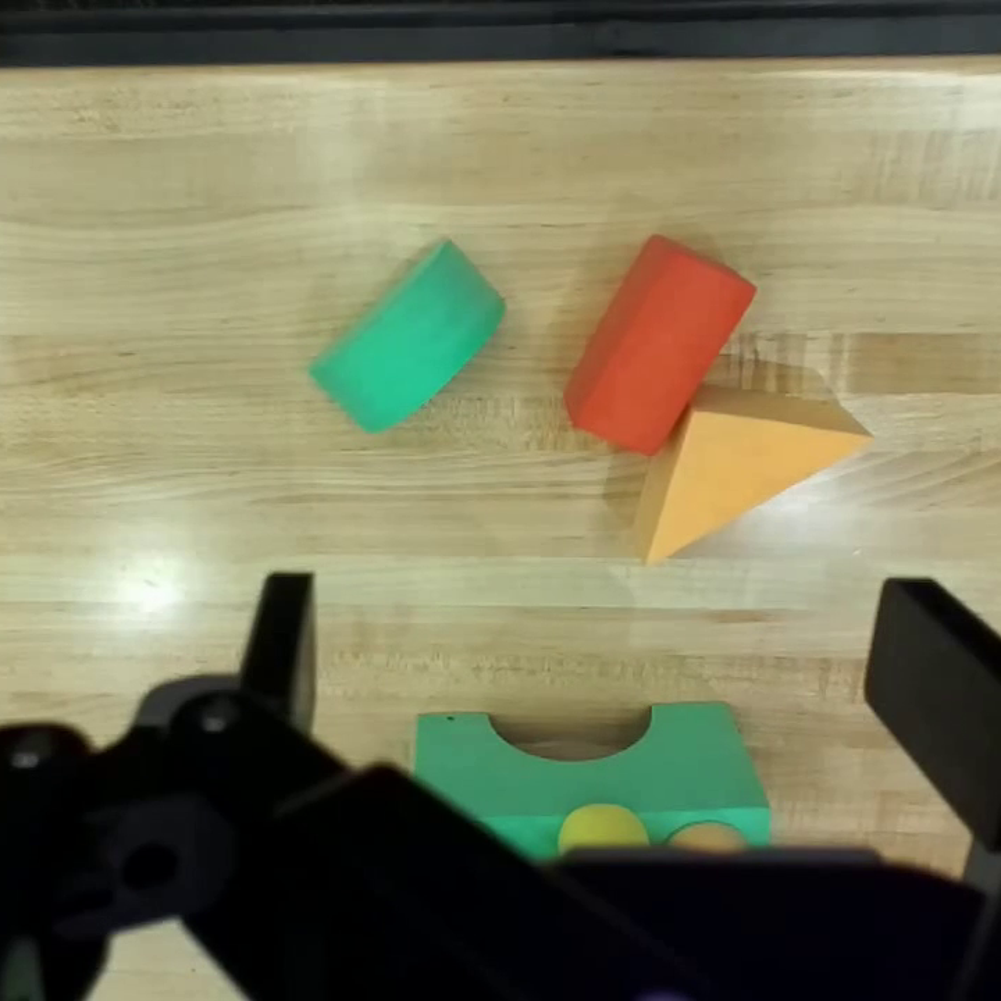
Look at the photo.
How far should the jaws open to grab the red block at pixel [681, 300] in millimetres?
47 mm
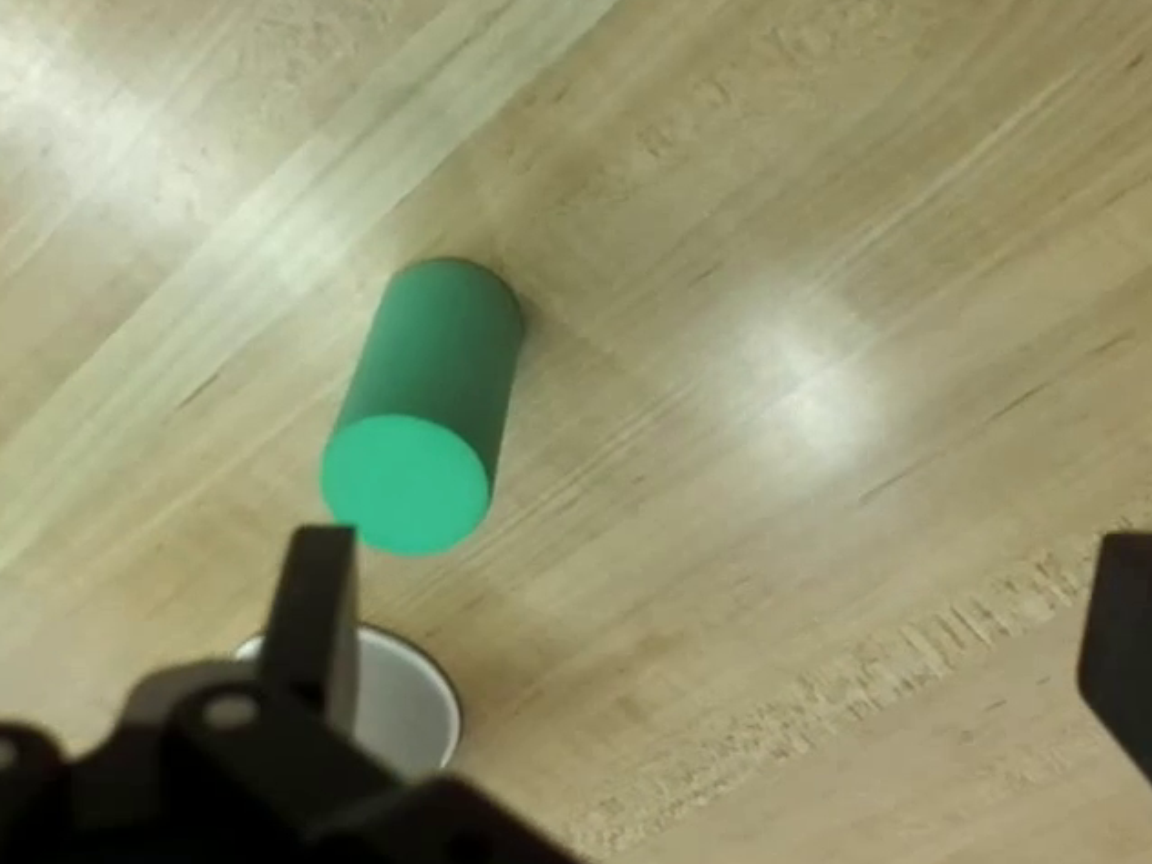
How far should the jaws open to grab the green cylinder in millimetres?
35 mm
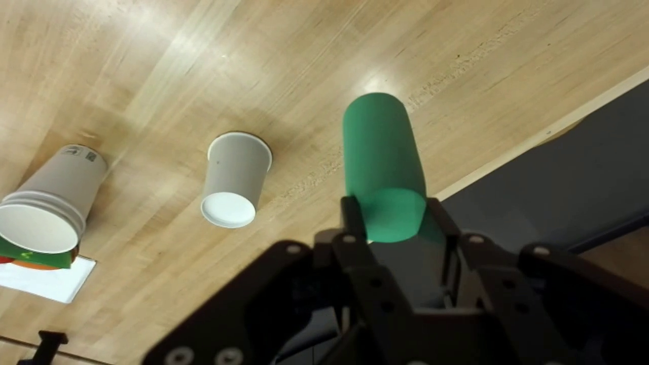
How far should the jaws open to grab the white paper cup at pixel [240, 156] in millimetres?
62 mm
